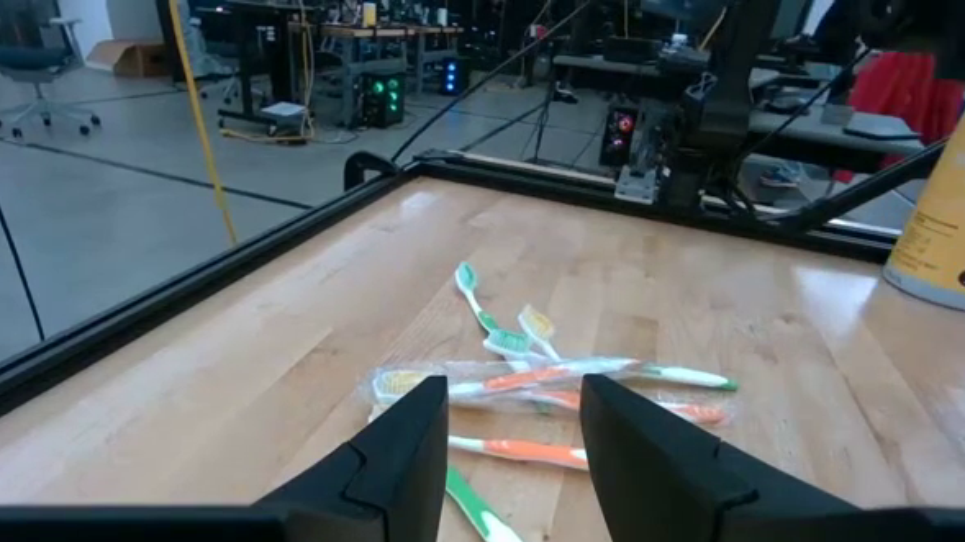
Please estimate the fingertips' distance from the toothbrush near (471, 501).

roughly 17.5 centimetres

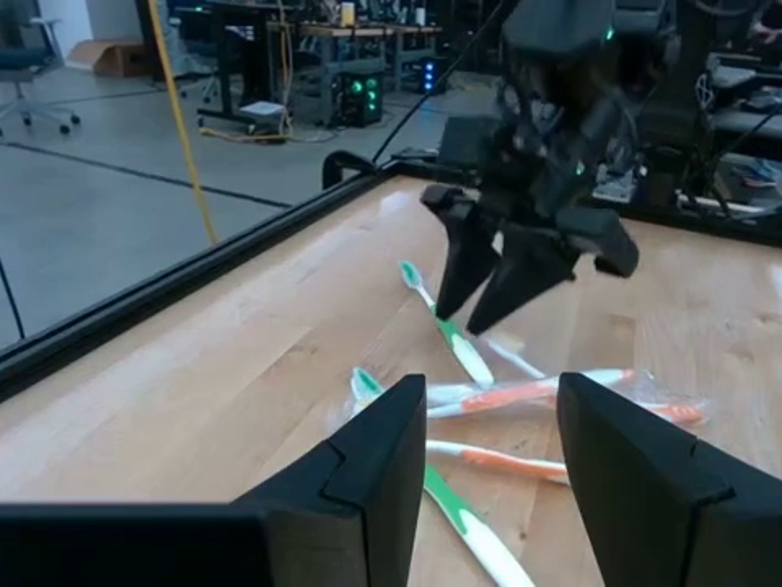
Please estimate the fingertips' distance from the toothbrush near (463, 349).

roughly 27.8 centimetres

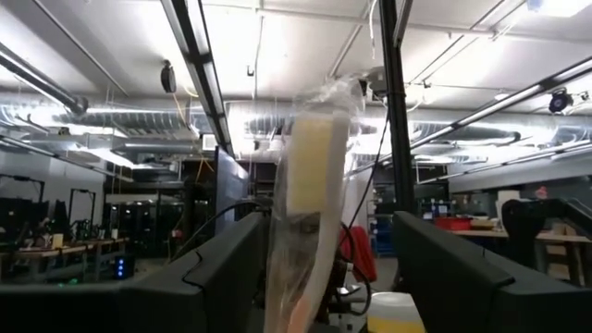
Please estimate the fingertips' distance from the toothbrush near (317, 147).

roughly 3.3 centimetres

